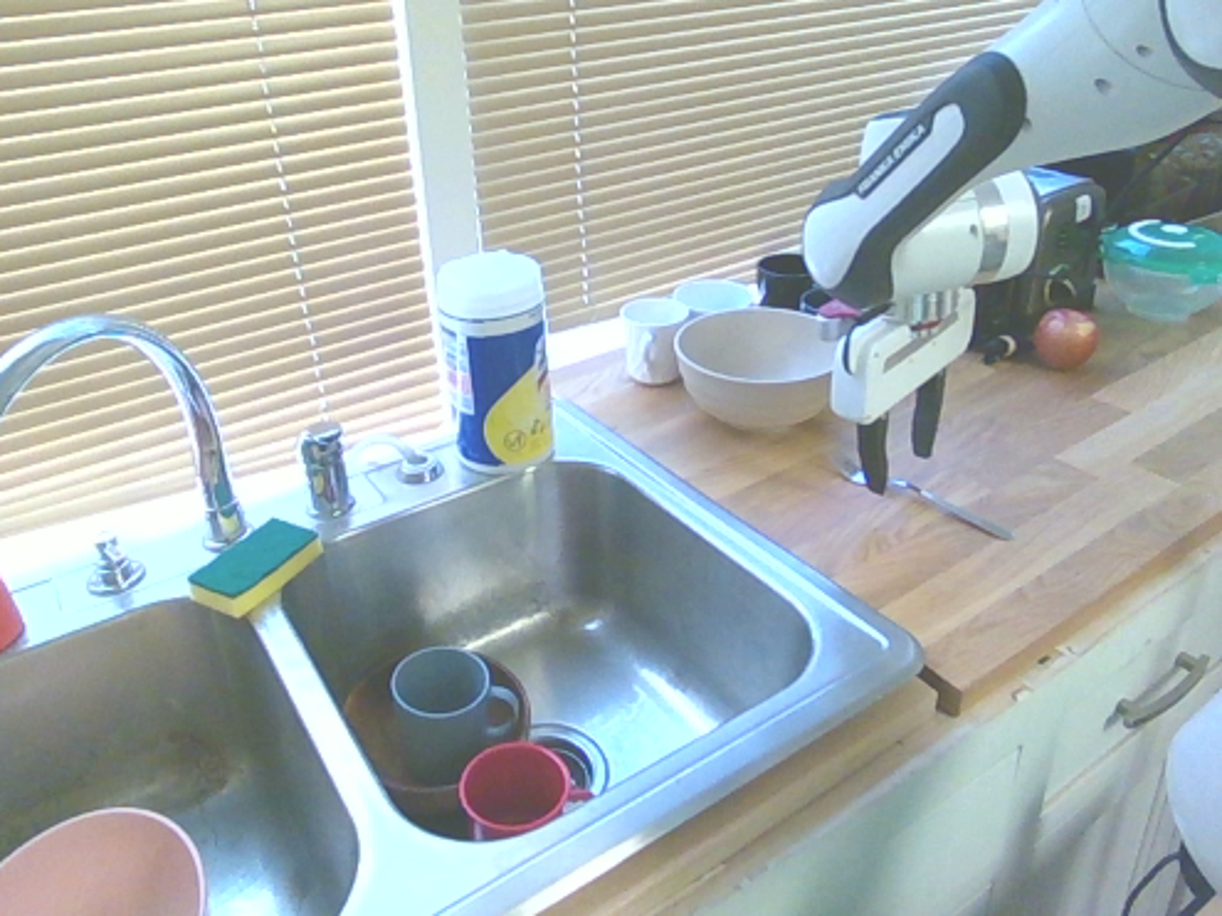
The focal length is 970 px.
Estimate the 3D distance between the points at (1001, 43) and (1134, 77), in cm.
8.2
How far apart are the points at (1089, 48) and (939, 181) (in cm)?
11.5
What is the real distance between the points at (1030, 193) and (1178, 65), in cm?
23.4
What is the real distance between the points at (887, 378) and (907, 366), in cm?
3.4
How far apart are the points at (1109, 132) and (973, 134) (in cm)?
6.9
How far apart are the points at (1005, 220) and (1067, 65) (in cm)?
19.8
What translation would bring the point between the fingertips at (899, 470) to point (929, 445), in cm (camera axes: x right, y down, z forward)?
3.4, -2.2, 1.4
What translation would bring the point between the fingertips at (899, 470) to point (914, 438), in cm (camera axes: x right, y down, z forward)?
2.3, -2.8, 2.3
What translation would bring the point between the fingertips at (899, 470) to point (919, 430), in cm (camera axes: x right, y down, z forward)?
2.5, -3.6, 1.6
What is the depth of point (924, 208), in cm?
62.7
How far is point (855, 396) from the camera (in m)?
0.82
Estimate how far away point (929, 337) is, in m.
0.89
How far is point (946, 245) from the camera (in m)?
0.70
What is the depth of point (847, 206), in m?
0.69
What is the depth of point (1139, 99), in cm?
51.3
